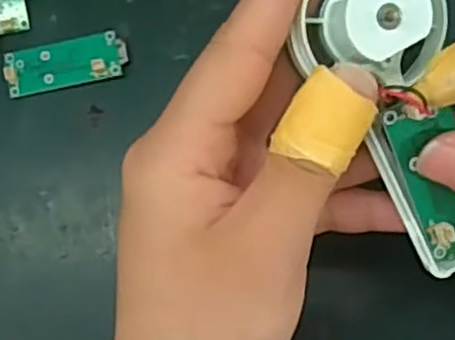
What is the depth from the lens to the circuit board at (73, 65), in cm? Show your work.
Edge pixels: (4, 78), (128, 51)
True size parallel to the image plane ≈ 5.2 cm
Size in the image = √((128 - 4)² + (78 - 51)²) = 127 px
Focal length ≈ 720 px
Distance from the camera = focal length · true size / size in the image = 720 · 5.2 / 127 = 29.5 cm
